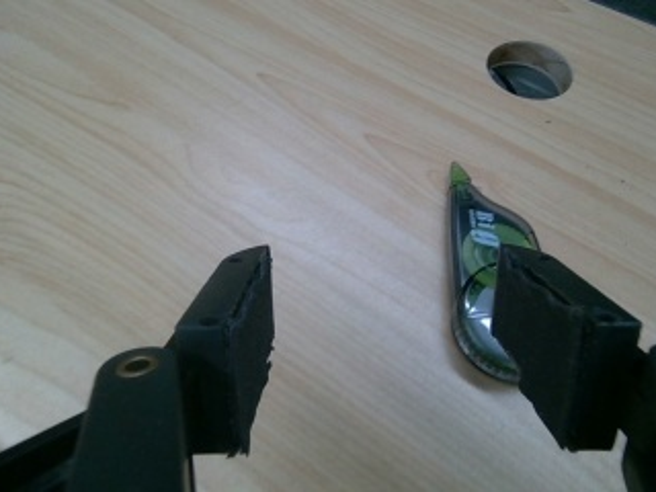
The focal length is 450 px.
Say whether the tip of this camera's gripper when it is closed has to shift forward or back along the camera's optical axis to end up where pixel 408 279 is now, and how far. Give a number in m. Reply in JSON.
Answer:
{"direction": "forward", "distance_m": 0.083}

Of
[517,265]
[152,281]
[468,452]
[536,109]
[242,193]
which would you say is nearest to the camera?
[517,265]

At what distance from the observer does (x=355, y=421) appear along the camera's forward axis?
168mm

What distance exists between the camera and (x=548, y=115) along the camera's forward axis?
0.786 ft

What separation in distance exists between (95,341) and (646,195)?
263mm

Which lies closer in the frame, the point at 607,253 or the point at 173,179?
the point at 607,253

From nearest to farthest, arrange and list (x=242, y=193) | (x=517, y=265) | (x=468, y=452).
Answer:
(x=517, y=265) < (x=468, y=452) < (x=242, y=193)

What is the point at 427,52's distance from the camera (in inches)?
10.44

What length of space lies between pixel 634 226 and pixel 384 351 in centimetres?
13.6

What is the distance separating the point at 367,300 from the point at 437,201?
6.2cm

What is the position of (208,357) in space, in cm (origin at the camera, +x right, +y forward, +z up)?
(-1.8, 7.0, -1.7)

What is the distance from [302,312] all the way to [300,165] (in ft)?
0.257

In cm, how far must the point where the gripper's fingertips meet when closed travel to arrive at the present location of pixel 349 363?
7.8

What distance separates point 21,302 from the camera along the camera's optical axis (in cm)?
19.4

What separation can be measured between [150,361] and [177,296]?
0.132 meters

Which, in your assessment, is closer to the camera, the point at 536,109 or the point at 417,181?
the point at 417,181

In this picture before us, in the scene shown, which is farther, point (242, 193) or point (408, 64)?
point (408, 64)

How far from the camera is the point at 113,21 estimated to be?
0.927ft

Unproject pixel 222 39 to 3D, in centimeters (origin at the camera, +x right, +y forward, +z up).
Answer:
(-6.4, 27.3, 12.6)

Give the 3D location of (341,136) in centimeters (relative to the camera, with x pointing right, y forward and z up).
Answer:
(0.7, 23.5, 5.8)

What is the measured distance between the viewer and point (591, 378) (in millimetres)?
69

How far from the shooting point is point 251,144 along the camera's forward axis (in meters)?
0.233

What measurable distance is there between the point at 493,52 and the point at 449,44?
0.027m

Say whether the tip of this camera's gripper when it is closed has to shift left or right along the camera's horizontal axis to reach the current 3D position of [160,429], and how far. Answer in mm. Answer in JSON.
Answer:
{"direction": "left", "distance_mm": 34}

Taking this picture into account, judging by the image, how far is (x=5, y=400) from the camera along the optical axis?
175 millimetres

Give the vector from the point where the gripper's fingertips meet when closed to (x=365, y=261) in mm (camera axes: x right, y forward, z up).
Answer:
(4, 88, 0)

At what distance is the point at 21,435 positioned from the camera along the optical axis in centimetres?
16.8
